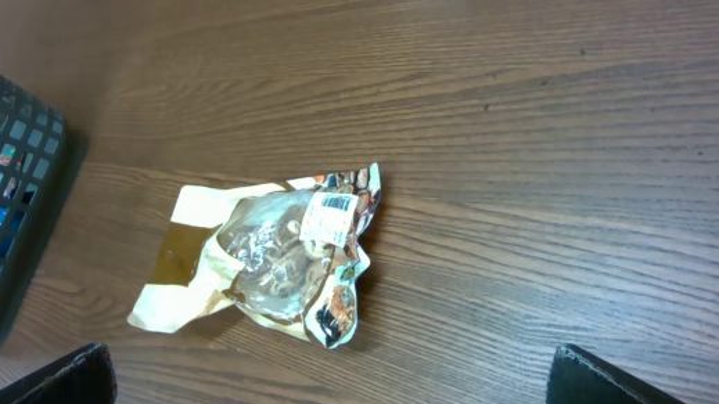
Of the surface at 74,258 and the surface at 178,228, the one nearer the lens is the surface at 178,228.
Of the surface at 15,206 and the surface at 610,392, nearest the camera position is the surface at 610,392.
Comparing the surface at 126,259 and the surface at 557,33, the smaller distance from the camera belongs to the surface at 557,33.
